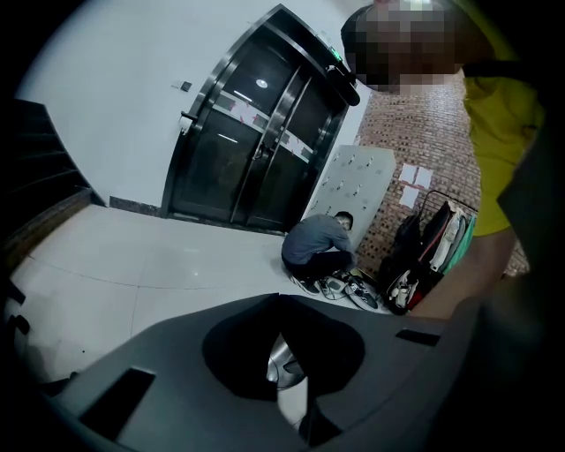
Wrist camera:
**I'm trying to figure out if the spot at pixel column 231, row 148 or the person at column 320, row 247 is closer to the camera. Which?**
person at column 320, row 247

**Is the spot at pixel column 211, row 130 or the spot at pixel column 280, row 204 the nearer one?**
spot at pixel column 211, row 130

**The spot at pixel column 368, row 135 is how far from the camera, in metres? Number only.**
2.02

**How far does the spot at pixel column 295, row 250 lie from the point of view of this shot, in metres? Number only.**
1.11

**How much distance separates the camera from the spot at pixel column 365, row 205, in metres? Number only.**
1.62

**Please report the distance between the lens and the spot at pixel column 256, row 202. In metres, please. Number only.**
1.93

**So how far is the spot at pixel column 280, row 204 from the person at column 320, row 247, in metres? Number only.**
1.28

